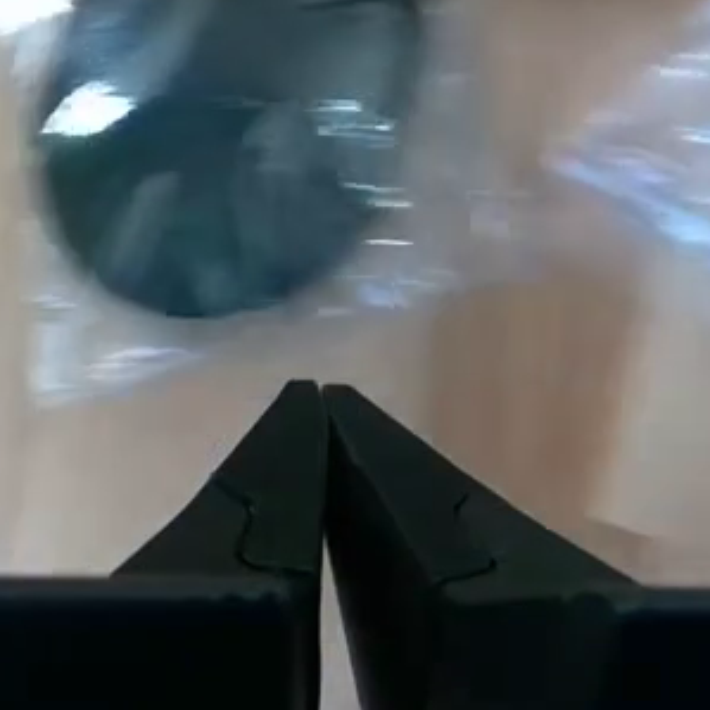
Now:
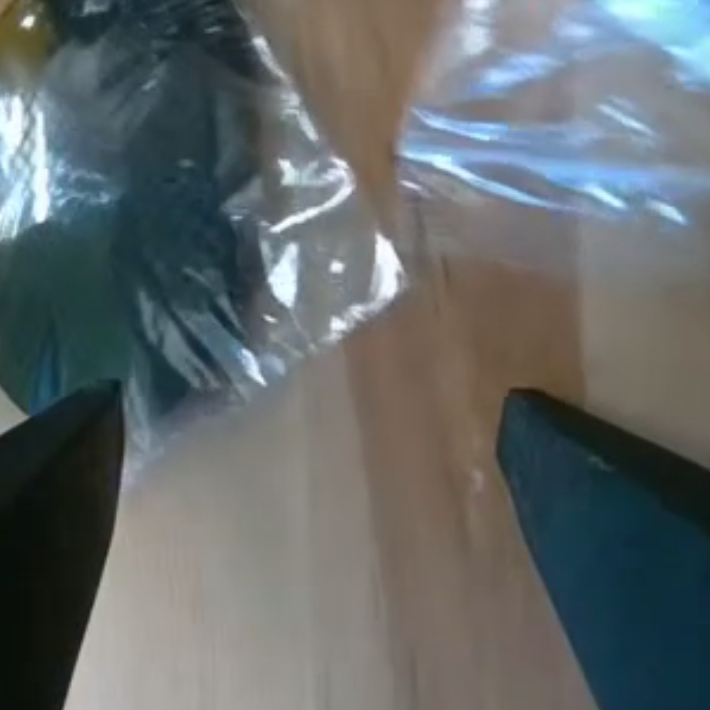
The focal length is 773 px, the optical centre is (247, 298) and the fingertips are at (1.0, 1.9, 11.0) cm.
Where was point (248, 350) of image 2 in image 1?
[353, 274]
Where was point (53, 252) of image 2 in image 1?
[160, 125]
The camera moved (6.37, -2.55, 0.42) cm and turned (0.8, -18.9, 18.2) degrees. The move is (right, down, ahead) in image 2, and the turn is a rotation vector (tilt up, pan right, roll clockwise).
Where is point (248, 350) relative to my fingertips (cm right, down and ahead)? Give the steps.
In image 1: (353, 274)
Lens distortion: small
Without the rotation = (353, 274) rotated by (-0.8, 18.9, -18.2) degrees = (618, 204)
Shift in x = 618 - 248 = 370 px
Pixels from centre = 618 - 247 = 371 px
Depth = (focal length × move right - pixels from centre × move ahead) / shift = (773 × 6.37 - 371 × 0.42) / 370 = (4924.01 - 155.82) / 370 = 4768.19 / 370 = 12.9 cm
Right of the camera = (x - centre x) × depth / focal length = (248 - 247) × 12.9 / 773 = 0.0 cm
Down from the camera = (y - centre y) × depth / focal length = (350 - 298) × 12.9 / 773 = 0.9 cm
From the fingertips = (right, down, depth) - fingertips = (0.0, 0.9, 12.9) - (1.0, 1.9, 11.0) = (-1.0, -1.0, 1.9) cm
Is that point where the fingertips would close? no
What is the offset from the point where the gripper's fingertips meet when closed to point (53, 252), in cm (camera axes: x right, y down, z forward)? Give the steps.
In image 1: (160, 125)
Lens distortion: small
Without the rotation = (160, 125) rotated by (-0.8, 18.9, -18.2) degrees = (365, 131)
Shift in x = 365 - 53 = 312 px
Pixels from centre = 365 - 247 = 118 px
Depth = (focal length × move right - pixels from centre × move ahead) / shift = (773 × 6.37 - 118 × 0.42) / 312 = (4924.01 - 49.56) / 312 = 4874.45 / 312 = 15.6 cm
Right of the camera = (x - centre x) × depth / focal length = (53 - 247) × 15.6 / 773 = -3.9 cm
Down from the camera = (y - centre y) × depth / focal length = (252 - 298) × 15.6 / 773 = -0.9 cm
From the fingertips = (right, down, depth) - fingertips = (-3.9, -0.9, 15.6) - (1.0, 1.9, 11.0) = (-4.9, -2.8, 4.6) cm
Is that point where the fingertips would close? no
